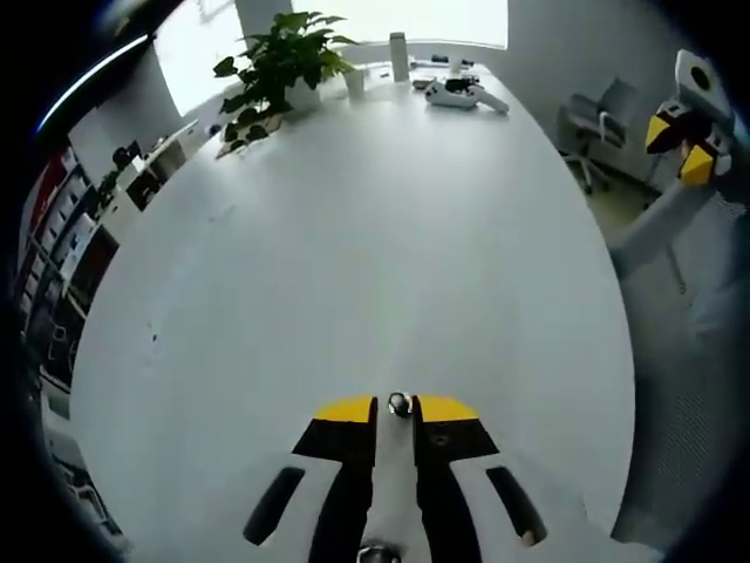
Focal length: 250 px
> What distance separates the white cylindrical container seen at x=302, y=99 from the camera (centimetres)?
54.0
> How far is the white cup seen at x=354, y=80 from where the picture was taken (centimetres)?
61.3
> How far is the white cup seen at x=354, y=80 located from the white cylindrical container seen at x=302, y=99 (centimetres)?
20.9
